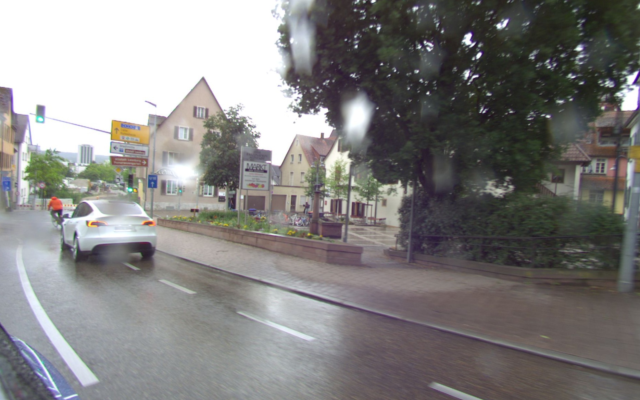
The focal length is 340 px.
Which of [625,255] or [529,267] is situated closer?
[625,255]

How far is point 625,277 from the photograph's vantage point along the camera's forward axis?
18.7 ft

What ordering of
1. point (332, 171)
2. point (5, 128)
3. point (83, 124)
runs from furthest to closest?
point (5, 128) → point (332, 171) → point (83, 124)

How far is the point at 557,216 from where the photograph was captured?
6673mm

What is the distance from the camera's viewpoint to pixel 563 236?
656 cm

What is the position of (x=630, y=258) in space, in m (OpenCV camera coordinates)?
(4.88, 0.90, 5.48)

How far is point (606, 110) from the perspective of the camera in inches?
298

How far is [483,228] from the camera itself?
8.32 m

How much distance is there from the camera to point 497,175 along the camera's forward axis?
25.1 ft

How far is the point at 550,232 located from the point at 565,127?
4.69 m

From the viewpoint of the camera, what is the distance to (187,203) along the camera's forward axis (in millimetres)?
40455

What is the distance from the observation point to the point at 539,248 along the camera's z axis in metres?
6.74

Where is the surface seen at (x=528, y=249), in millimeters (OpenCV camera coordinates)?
(4355, 999, 7237)

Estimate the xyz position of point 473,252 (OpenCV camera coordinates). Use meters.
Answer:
(3.75, 1.26, 8.45)

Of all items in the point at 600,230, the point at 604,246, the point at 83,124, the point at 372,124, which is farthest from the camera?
the point at 83,124

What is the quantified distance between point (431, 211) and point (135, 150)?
18178 mm

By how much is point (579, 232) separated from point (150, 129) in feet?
72.7

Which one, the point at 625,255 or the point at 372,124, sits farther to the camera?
the point at 372,124

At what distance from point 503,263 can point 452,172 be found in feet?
13.8

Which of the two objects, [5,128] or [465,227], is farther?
[5,128]

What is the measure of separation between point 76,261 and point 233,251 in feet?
13.3

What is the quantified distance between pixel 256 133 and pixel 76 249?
50.2 feet

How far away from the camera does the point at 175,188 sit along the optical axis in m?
39.8
